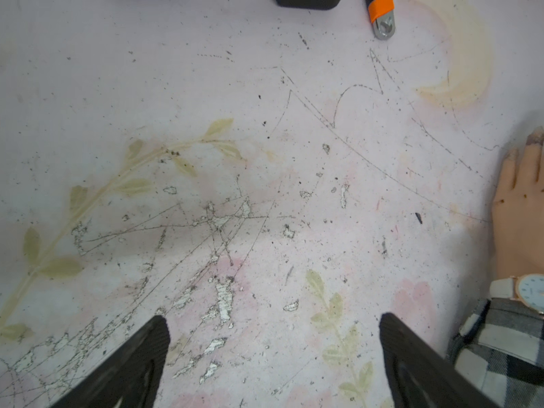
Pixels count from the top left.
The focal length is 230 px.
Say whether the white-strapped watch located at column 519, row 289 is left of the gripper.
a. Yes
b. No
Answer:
b. No
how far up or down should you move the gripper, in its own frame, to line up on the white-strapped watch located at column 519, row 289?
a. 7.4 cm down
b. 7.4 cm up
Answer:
a. 7.4 cm down
